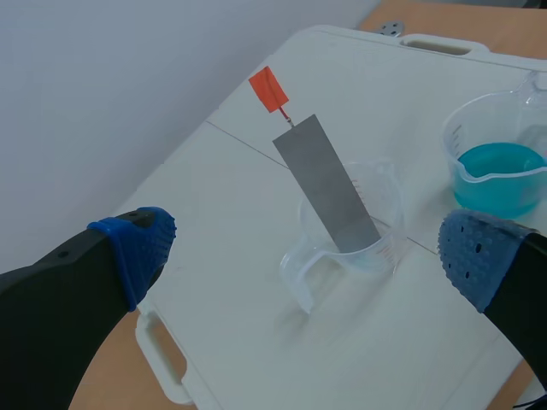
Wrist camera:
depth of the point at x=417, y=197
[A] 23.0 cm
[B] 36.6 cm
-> [B]
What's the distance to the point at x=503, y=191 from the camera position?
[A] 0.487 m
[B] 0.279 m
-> [B]
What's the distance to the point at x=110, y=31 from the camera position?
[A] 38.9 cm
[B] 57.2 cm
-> [B]
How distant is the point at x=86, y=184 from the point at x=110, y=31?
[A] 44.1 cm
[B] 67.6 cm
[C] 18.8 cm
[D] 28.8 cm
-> [D]
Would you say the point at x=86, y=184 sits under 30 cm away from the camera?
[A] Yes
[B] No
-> [B]
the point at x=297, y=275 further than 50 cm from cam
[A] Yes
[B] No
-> [B]
